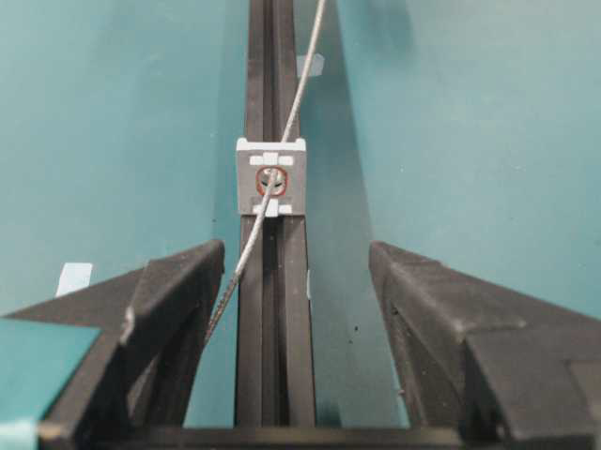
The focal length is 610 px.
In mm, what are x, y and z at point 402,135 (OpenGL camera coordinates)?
(46, 43, -269)

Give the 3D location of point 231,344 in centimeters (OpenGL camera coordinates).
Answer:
(-2.1, -3.6, -19.9)

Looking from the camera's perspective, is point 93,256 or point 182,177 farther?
point 182,177

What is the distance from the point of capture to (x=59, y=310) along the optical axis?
98 millimetres

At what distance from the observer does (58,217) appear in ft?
0.76

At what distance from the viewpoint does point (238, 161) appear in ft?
0.55

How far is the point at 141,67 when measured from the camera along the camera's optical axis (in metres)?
0.29

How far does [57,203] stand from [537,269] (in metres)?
0.18

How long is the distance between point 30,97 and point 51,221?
0.08m

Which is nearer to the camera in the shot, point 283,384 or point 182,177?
point 283,384

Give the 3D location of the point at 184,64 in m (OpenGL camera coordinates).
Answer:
(-0.054, 0.082, -0.296)

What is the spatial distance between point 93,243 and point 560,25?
26.9cm

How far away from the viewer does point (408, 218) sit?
0.778 feet

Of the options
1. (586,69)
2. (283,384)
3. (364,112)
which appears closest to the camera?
(283,384)

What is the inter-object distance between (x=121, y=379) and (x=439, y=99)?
233 mm

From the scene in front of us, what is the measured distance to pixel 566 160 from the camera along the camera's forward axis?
26.2 centimetres

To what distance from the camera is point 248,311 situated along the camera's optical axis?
0.16 meters

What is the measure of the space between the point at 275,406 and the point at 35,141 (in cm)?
17.1

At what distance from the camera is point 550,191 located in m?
0.25

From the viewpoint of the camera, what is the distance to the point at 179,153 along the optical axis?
25.6 centimetres

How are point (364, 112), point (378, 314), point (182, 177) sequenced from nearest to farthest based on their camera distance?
point (378, 314) → point (182, 177) → point (364, 112)

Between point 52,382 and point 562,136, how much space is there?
0.826ft

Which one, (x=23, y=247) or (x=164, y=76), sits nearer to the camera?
(x=23, y=247)
